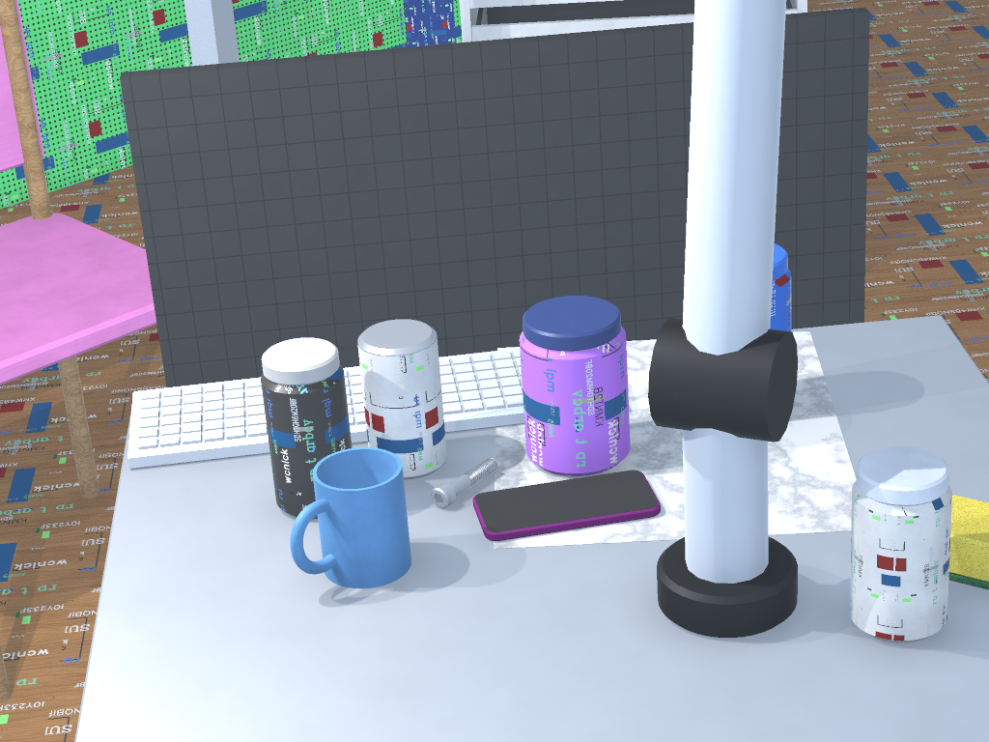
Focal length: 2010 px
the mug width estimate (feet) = 0.3
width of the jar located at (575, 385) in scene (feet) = 0.3
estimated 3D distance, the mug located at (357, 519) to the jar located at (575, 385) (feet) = 0.8
